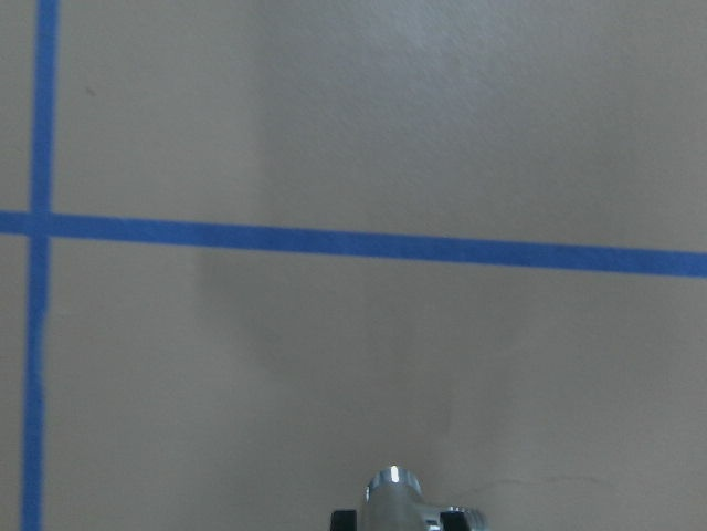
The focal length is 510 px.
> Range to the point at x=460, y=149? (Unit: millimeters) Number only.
211
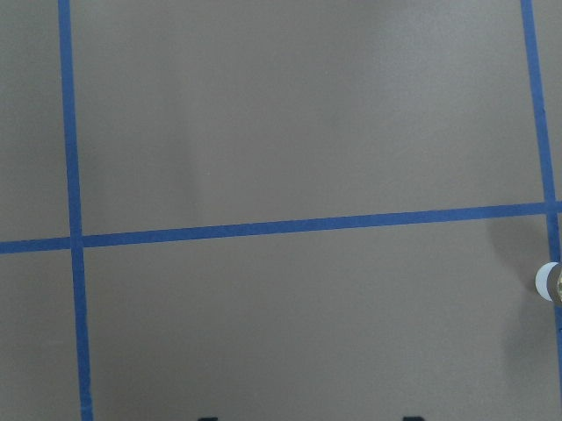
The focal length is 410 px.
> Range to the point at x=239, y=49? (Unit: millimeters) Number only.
349
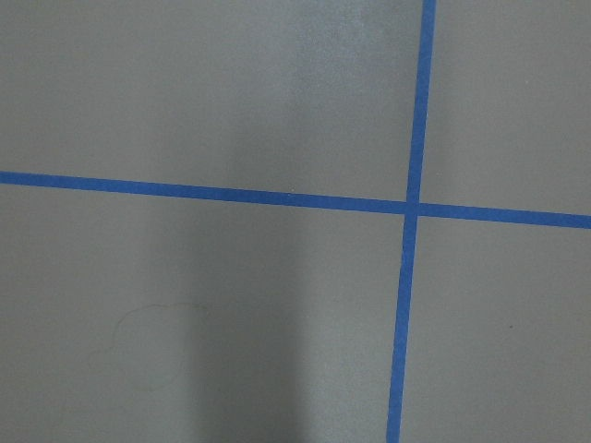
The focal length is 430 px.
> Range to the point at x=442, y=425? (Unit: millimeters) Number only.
330
